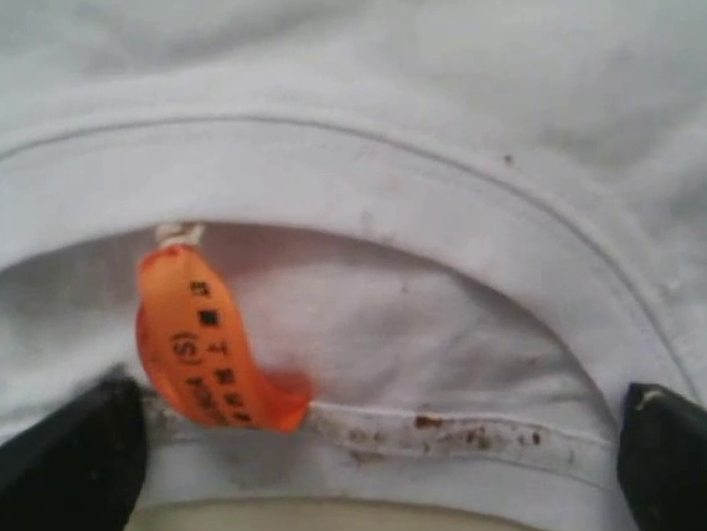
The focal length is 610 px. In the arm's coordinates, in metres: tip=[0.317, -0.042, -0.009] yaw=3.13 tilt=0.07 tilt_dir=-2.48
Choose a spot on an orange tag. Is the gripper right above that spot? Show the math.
Orange tag: at (196, 341)
Going straight down, the gripper lands at: (388, 427)
Error right in the image ≈ -0.031 m
Error up in the image ≈ 0.027 m
Image right, in the arm's axes = (cos(yaw), sin(yaw)) = (cos(3.13), sin(3.13)) = (-1.000, 0.012)
Image up, in the arm's axes = (-sin(yaw), cos(yaw)) = (-0.012, -1.000)
Move = error right · image right + error up · image up = -0.031 · (-1.000, 0.012) + 0.027 · (-0.012, -1.000) = (0.031, -0.027) m
New position = tip + move = (0.317, -0.042) + (0.031, -0.027) = (0.348, -0.069) m
Distance to move = √(0.031² + (-0.027)²) = 0.041 m
Lined up (within 0.02 m)? 0.041 ≥ 0.02, so no
